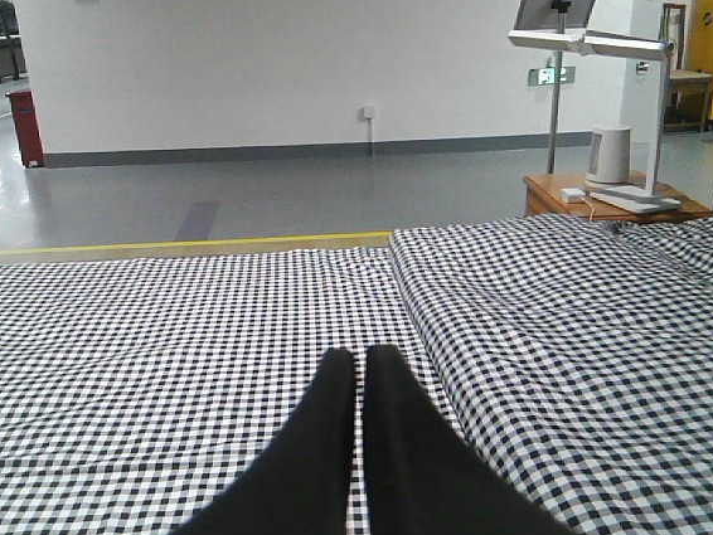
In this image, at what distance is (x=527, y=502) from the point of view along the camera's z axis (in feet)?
0.232

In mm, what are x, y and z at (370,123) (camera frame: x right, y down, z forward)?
(111, -1086, 4643)

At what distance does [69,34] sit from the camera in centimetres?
424.2

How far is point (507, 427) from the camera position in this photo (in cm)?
74.0

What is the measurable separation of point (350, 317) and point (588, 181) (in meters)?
1.146

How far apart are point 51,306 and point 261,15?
3558 millimetres

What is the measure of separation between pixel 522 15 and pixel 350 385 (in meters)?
2.275

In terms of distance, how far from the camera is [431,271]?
1215mm

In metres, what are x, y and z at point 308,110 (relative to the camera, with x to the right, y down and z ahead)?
(-0.359, -1.171, 4.565)

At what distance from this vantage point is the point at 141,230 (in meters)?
3.224

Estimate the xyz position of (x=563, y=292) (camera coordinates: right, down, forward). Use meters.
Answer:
(0.354, 0.043, 1.066)

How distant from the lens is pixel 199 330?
3.667ft

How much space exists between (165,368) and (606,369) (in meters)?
0.656

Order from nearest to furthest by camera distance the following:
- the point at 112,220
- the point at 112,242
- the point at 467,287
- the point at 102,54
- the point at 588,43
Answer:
the point at 467,287 → the point at 588,43 → the point at 112,242 → the point at 112,220 → the point at 102,54

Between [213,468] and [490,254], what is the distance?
69.7cm

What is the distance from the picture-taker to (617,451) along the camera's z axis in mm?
682

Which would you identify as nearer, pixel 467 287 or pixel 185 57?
pixel 467 287

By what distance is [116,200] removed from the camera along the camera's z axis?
147.81 inches

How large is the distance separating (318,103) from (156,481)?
4066mm

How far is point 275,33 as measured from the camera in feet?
14.225

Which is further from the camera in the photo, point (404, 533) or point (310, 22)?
point (310, 22)

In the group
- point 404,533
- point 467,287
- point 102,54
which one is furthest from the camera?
point 102,54

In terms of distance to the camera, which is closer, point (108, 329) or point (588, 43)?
point (108, 329)
